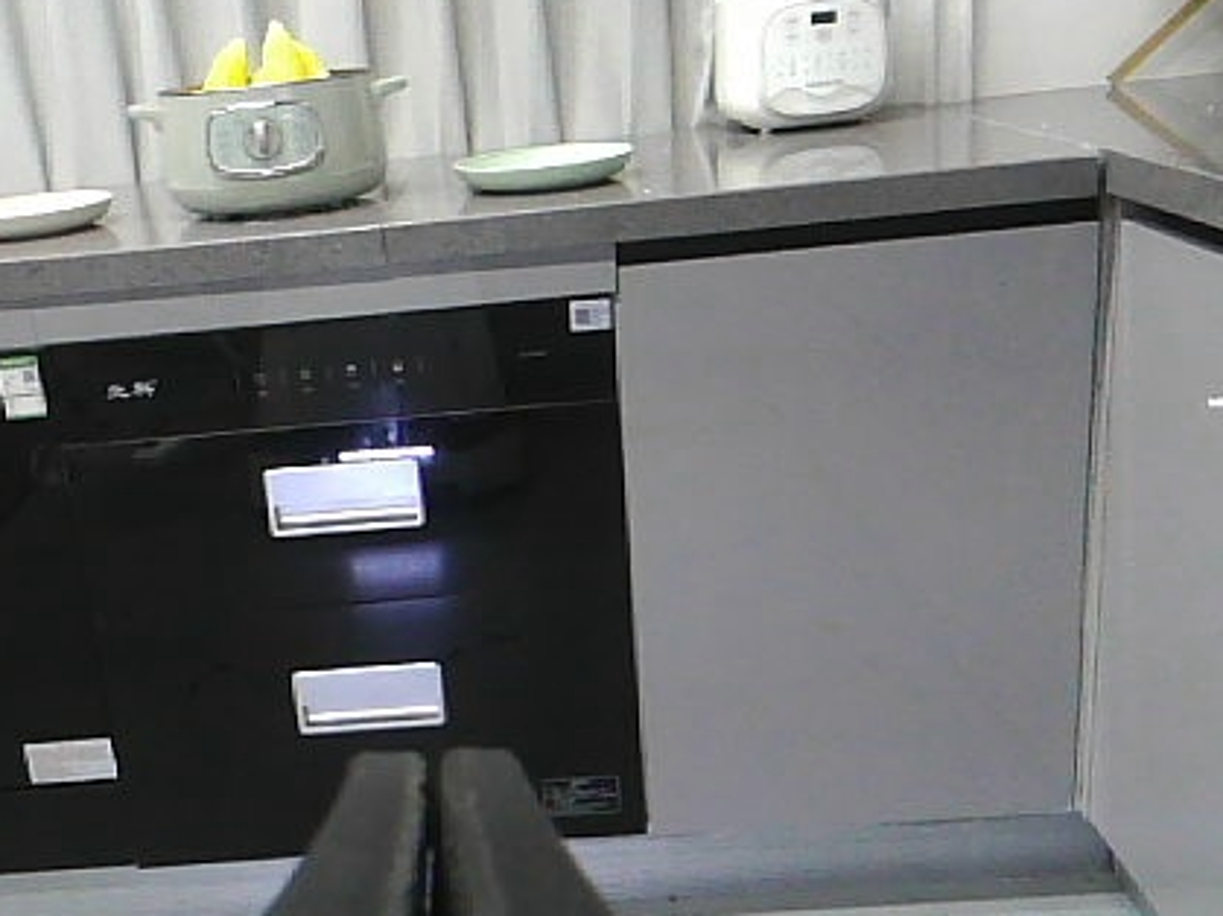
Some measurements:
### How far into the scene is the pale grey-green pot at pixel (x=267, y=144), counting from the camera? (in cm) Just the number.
147.6

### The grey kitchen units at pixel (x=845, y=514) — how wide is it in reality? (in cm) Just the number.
45.6

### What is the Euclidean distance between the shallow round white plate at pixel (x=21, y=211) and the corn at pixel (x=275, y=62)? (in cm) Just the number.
32.8

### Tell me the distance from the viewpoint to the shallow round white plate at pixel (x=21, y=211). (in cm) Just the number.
161.8

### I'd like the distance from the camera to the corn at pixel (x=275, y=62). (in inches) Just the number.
62.3

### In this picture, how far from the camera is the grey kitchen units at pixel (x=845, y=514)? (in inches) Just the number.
58.9

